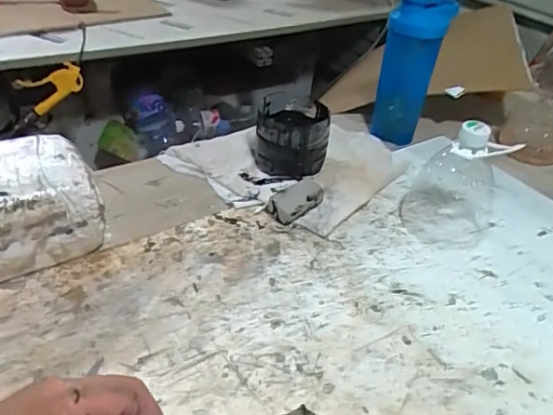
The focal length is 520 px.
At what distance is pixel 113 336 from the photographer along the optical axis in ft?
1.674

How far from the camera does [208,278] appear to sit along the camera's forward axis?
58.2 cm

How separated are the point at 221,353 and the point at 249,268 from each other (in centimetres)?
12.2

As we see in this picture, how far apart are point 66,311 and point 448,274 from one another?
1.392 feet

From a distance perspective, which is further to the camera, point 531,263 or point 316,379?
point 531,263

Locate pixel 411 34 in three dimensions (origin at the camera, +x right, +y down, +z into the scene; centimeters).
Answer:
(18.9, -24.0, 72.8)

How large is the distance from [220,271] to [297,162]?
21.7 cm

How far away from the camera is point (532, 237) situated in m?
0.683

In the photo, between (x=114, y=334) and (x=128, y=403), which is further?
(x=114, y=334)

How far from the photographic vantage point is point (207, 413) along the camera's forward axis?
45.0 cm

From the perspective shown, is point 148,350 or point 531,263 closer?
point 148,350

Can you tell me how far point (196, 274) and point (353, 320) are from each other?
17.9 centimetres

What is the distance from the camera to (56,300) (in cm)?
54.0

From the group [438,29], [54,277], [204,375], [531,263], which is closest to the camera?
[204,375]

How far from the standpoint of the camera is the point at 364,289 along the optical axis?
588mm

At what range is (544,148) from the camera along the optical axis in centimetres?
82.4

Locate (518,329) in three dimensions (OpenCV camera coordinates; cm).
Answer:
(25.8, 13.1, 55.9)

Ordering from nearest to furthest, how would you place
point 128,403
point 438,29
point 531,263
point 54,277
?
point 128,403, point 54,277, point 531,263, point 438,29

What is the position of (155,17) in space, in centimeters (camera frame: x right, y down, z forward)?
(-31.6, -49.6, 136.2)

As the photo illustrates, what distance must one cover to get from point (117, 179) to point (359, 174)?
1.115 feet

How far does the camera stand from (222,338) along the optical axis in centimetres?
51.9

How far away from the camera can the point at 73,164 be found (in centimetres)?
57.3

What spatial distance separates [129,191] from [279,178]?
209 millimetres
